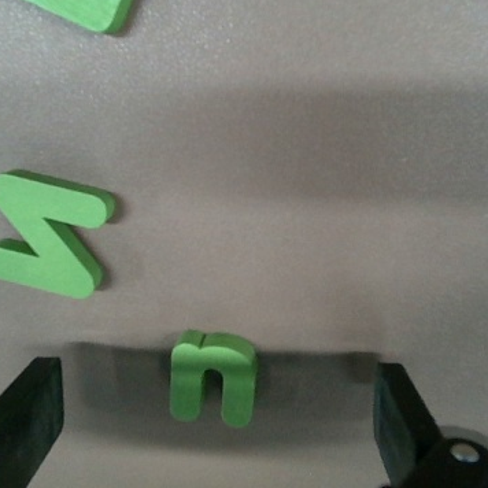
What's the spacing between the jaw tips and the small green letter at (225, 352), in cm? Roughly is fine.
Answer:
3 cm
